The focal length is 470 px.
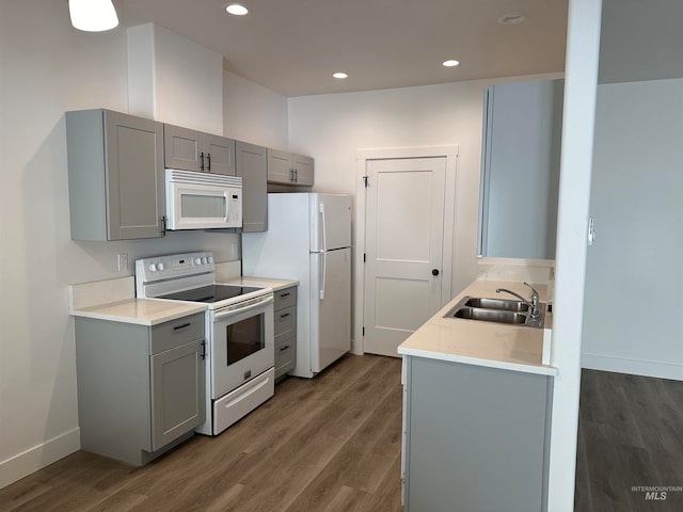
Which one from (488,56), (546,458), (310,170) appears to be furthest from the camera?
(310,170)

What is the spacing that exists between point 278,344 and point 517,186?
2.47 m

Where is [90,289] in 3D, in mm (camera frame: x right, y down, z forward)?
(-1577, 211, 2934)

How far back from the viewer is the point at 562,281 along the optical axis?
5.83 feet

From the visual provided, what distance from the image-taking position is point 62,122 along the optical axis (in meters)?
2.75

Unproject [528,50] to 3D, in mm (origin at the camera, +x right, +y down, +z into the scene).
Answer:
(1419, -1556, 3541)

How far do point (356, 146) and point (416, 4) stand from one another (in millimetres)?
2160

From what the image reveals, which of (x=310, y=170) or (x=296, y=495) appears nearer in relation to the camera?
(x=296, y=495)

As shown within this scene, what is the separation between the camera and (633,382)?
422 cm

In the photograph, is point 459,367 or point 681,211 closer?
point 459,367

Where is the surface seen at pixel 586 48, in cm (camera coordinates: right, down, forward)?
(88, -74, 167)

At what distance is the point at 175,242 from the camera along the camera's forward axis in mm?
3570

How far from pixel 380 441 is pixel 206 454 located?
1114 millimetres

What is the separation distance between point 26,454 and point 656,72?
5321 mm

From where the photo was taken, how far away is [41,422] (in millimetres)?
2725

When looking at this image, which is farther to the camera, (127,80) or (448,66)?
(448,66)

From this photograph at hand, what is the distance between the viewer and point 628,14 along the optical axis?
2.86m

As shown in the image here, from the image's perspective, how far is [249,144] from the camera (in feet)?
12.6

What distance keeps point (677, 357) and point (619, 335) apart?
494 millimetres

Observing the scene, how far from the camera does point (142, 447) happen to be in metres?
2.71

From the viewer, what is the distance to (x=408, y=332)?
4.78 meters

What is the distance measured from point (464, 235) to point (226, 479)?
2963 millimetres

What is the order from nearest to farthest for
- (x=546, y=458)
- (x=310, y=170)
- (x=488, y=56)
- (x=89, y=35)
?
1. (x=546, y=458)
2. (x=89, y=35)
3. (x=488, y=56)
4. (x=310, y=170)
